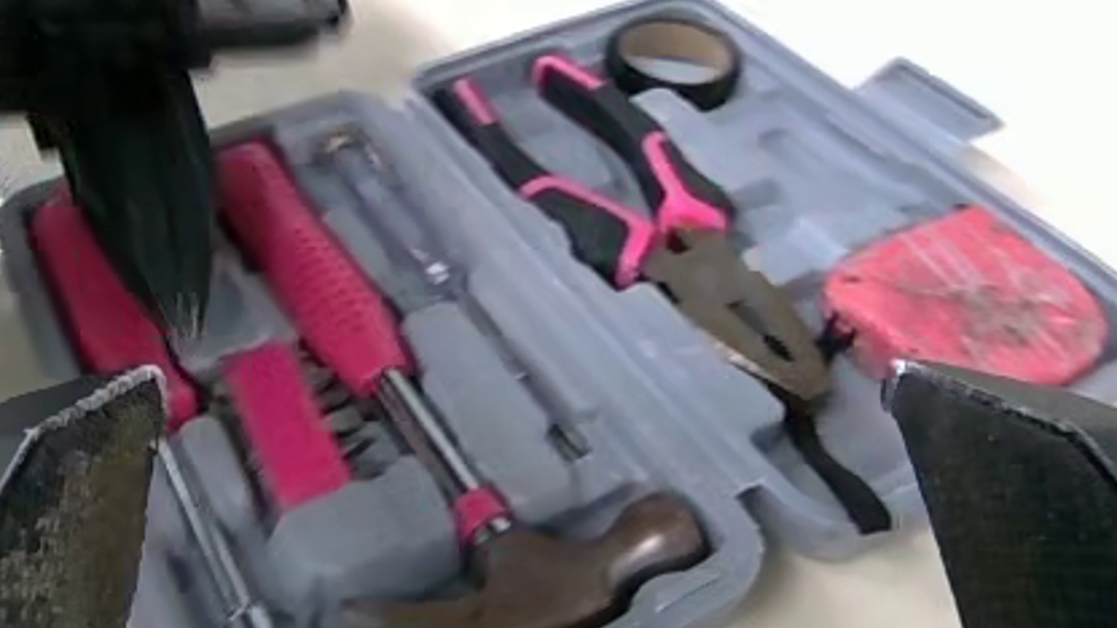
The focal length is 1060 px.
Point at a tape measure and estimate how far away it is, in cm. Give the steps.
Location: (959, 299)
Opposite edges: (825, 287), (1099, 300)
Size in pixels = √((1099 − 825)² + (300 − 287)²) = 274 px
True size ≈ 6.5 cm
Depth = focal length × true size ÷ size in pixels = 1060 × 6.5 ÷ 274 = 25.1 cm
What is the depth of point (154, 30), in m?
0.244
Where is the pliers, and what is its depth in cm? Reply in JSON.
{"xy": [653, 202], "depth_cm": 29.2}
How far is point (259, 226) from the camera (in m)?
0.285
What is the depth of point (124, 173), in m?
0.240
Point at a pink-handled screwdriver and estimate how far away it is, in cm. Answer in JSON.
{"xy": [103, 293], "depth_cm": 26.1}
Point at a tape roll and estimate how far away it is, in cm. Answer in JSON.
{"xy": [669, 52], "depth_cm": 35.1}
